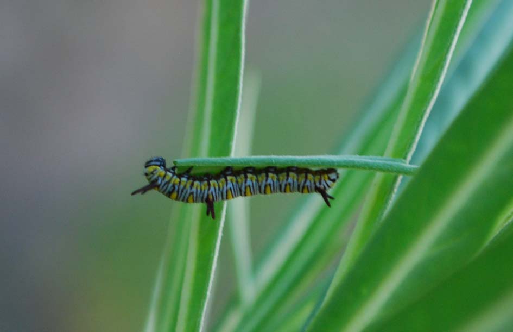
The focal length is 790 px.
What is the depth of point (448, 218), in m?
0.087
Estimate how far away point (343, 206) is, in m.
0.131
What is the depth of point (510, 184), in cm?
8.5
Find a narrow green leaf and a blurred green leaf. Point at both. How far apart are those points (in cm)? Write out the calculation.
Narrow green leaf: pixel (304, 162), depth ~ 9.6 cm
Blurred green leaf: pixel (242, 206), depth ~ 15.5 cm
Gap across the image ~ 1.2 cm
Depth gap = 15.5 - 9.6 = 5.9 cm
Total distance = sqrt(gap across the image**2 + depth gap**2) = sqrt(1.2**2 + 5.9**2) = 6.0 cm
